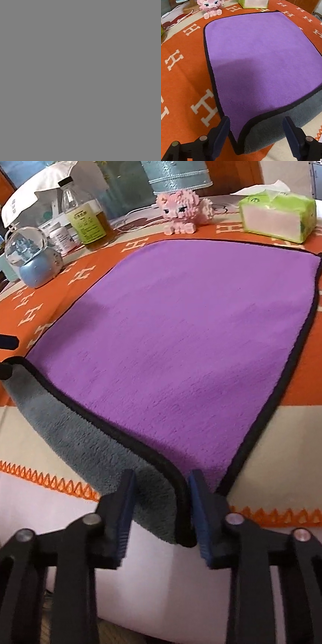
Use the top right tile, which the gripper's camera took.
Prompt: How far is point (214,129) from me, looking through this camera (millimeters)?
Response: The camera is 87 mm from point (214,129).

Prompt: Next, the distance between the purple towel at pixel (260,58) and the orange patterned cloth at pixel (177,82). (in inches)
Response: I get 6.7 in.

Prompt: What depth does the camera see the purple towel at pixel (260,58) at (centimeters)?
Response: The depth is 19.8 cm.

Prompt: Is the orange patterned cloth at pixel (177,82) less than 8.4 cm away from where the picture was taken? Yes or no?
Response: No

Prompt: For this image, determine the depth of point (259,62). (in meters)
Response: 0.193 m from the camera.

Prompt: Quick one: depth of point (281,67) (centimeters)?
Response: It's about 19.2 cm away.

